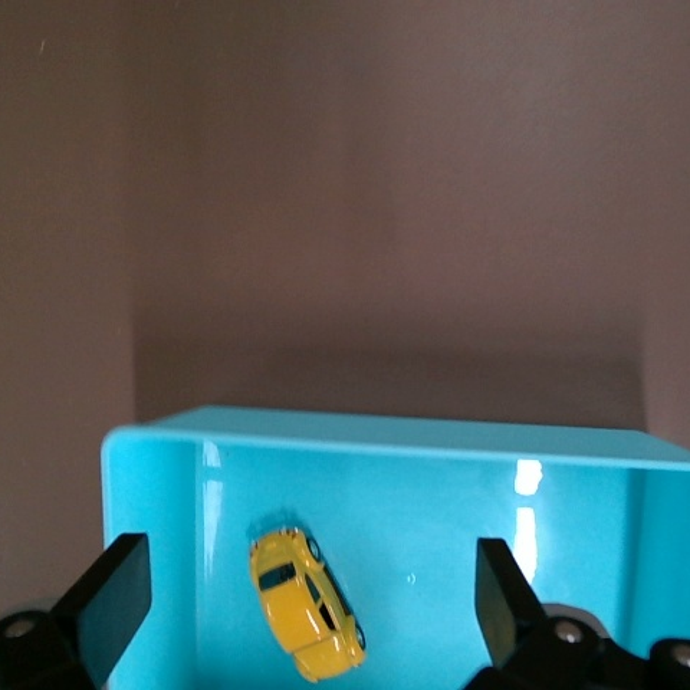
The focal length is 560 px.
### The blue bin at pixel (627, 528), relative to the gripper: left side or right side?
right

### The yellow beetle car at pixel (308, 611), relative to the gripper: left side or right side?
left

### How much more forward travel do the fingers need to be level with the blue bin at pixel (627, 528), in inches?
7.5

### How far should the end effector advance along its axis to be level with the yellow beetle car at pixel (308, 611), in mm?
177

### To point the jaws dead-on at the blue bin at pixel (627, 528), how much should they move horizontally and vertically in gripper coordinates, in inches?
7.6 to the right, 3.2 down

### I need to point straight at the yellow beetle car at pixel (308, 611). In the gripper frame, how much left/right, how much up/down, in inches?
0.7 to the left, 5.2 down

